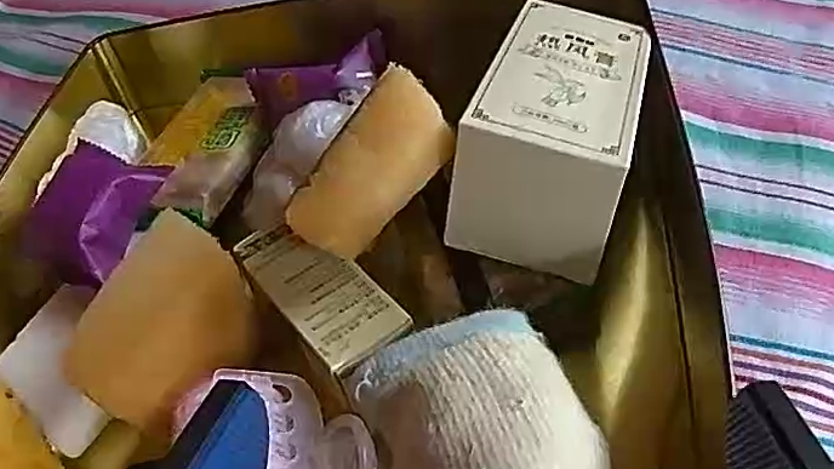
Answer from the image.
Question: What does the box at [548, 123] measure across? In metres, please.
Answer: 0.05 metres

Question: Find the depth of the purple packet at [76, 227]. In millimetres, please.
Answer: 246 millimetres

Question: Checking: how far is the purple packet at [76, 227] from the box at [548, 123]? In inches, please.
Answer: 7 inches

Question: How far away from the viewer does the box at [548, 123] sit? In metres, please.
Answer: 0.22 metres

